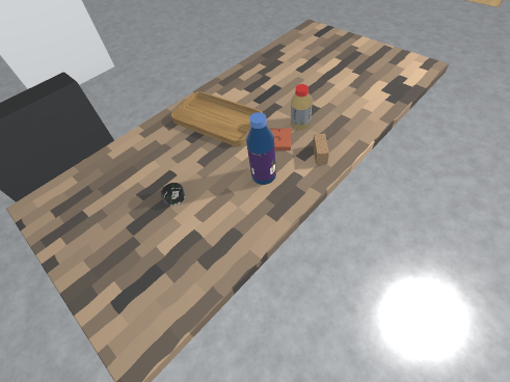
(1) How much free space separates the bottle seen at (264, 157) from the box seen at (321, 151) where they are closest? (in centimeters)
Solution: 9.2 cm
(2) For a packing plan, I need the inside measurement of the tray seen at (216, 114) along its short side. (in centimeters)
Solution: 11.6 cm
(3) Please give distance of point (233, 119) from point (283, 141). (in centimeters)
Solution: 16.0 cm
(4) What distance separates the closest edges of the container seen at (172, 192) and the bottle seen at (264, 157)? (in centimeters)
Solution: 14.9 cm
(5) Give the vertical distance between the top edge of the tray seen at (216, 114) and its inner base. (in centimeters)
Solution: 1.6 cm
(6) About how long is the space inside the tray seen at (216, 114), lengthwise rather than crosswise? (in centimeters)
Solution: 22.0 cm
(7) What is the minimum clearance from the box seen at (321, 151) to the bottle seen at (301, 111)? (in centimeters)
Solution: 6.0 cm
